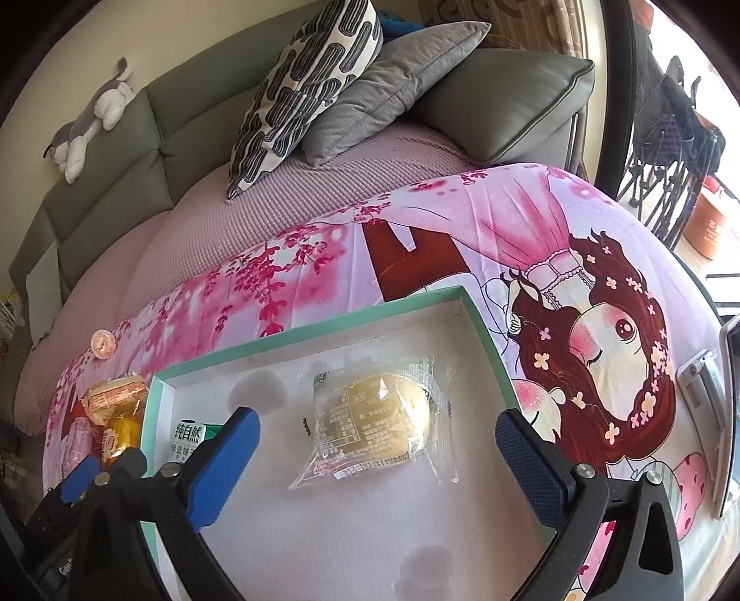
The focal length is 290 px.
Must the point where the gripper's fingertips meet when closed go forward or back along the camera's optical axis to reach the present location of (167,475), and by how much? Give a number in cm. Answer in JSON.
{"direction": "back", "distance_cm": 7.1}

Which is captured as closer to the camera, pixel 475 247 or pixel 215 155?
pixel 475 247

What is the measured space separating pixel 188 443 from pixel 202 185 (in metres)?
0.717

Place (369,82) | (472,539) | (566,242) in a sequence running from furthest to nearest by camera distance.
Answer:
(369,82)
(566,242)
(472,539)

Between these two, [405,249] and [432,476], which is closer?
[432,476]

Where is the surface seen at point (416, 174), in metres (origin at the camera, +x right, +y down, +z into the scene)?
(0.058, -0.216, 0.361)

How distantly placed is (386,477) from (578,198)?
355mm

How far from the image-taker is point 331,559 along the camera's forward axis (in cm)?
13.0

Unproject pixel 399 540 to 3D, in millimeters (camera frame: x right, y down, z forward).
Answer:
(14, 125, 131)

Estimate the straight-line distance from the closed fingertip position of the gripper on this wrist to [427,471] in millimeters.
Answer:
62

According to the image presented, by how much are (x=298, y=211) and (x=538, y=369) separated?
34.2 cm

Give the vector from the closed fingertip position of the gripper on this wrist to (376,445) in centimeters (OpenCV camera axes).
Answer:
(0.0, 2.2, 0.3)

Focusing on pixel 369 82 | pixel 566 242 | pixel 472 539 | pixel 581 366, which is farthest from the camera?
pixel 369 82

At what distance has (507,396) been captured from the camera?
0.145 m

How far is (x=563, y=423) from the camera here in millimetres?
144

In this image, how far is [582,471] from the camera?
2.37 inches

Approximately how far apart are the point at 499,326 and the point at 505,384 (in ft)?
0.206

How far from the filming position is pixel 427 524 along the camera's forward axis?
0.134 metres

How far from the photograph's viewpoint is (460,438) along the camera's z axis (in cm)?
15.8

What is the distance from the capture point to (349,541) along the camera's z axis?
13.6cm

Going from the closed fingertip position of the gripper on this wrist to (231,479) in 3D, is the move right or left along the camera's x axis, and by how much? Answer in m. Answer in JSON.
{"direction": "left", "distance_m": 0.051}

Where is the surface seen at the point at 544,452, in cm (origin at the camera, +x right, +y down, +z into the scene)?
(5.4, 4.0, 7.3)

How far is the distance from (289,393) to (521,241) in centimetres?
24.2

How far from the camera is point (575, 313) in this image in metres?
0.182

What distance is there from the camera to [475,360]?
182 millimetres

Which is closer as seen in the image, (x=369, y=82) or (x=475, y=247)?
(x=475, y=247)

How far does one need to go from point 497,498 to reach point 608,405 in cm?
9.8
